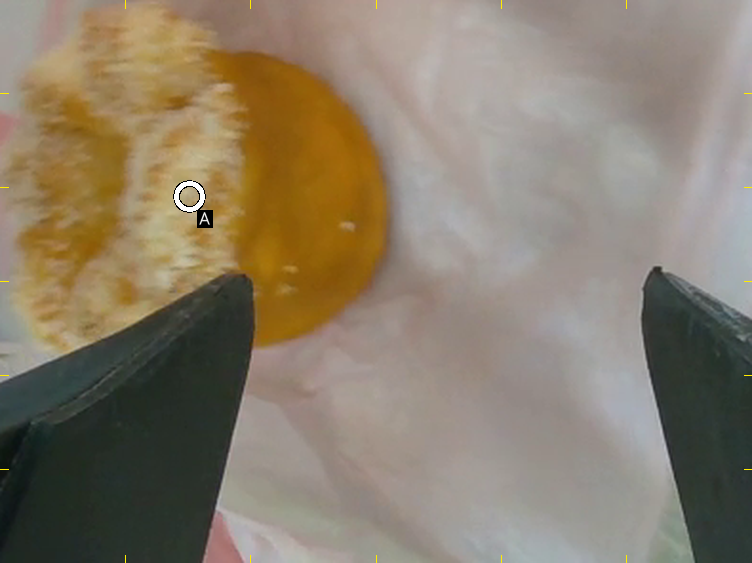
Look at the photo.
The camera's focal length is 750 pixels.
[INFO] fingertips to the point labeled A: 4.3 in
